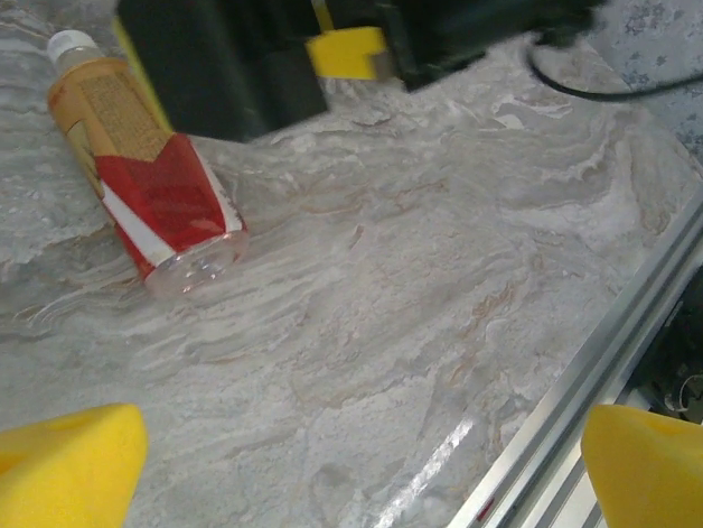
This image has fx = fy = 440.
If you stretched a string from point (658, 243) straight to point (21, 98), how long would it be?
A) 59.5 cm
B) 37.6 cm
A
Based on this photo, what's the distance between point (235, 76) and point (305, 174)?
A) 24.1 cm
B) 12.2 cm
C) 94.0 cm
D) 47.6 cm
A
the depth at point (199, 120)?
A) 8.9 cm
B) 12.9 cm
B
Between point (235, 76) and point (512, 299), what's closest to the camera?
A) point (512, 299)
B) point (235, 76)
B
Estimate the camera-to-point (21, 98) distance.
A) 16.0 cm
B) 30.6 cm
B
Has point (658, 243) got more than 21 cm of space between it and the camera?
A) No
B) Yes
B
